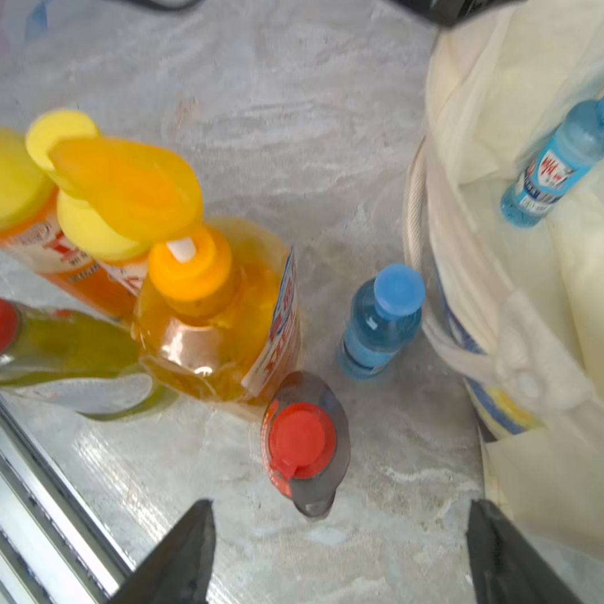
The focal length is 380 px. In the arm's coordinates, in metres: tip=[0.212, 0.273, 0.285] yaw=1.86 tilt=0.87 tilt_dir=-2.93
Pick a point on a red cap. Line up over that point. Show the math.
Red cap: at (304, 440)
Where the gripper would land: (331, 497)
Offset right in the image ≈ -0.015 m
Offset up in the image ≈ 0.023 m
Image right, in the arm's axes = (cos(yaw), sin(yaw)) = (cos(1.86), sin(1.86)) = (-0.285, 0.958)
Image up, in the arm's axes = (-sin(yaw), cos(yaw)) = (-0.958, -0.285)
Move = offset right · image right + offset up · image up = -0.015 · (-0.285, 0.958) + 0.023 · (-0.958, -0.285) = (-0.018, -0.021) m
New position = tip + move = (0.212, 0.273) + (-0.018, -0.021) = (0.194, 0.252) m
Distance to move = √((-0.018)² + (-0.021)²) = 0.028 m
Lined up before moving (within 0.02 m)? 0.028 ≥ 0.02, so no
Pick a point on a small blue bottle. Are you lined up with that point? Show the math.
Small blue bottle: at (574, 150)
Where the gripper would land: (331, 497)
Offset right in the image ≈ 0.208 m
Offset up in the image ≈ 0.261 m
Image right, in the arm's axes = (cos(yaw), sin(yaw)) = (cos(1.86), sin(1.86)) = (-0.285, 0.958)
Image up, in the arm's axes = (-sin(yaw), cos(yaw)) = (-0.958, -0.285)
Move = offset right · image right + offset up · image up = 0.208 · (-0.285, 0.958) + 0.261 · (-0.958, -0.285) = (-0.309, 0.125) m
New position = tip + move = (0.212, 0.273) + (-0.309, 0.125) = (-0.097, 0.398) m
Distance to move = √((-0.309)² + 0.125²) = 0.333 m
Lined up (within 0.02 m)? 0.333 ≥ 0.02, so no
